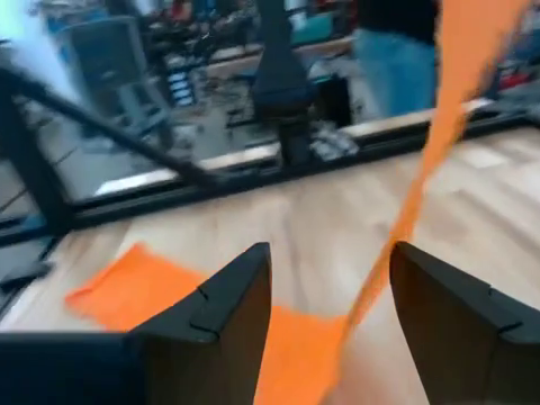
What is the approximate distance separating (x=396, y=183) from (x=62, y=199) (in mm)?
467

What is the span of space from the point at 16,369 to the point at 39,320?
1.358 feet

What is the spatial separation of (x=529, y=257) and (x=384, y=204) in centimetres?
16.6

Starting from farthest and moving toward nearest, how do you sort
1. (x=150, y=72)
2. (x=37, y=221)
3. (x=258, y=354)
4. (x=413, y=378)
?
(x=150, y=72) > (x=37, y=221) > (x=413, y=378) > (x=258, y=354)

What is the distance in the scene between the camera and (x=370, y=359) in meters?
0.253

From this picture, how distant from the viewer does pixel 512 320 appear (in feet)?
0.193

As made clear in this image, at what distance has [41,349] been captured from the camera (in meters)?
0.036

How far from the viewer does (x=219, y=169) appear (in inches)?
22.79

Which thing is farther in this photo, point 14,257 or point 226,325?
point 14,257

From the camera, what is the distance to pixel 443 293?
7.2 centimetres

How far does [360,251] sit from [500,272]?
125 millimetres

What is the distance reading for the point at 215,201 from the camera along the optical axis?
53.9 cm

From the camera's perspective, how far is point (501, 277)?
0.950 ft

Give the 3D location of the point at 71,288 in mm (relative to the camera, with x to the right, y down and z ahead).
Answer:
(-219, 96, 420)

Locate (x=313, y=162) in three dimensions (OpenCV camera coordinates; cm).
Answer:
(6.6, -6.0, 54.2)

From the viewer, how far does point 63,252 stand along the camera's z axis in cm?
50.0

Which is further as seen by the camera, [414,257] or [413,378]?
[413,378]
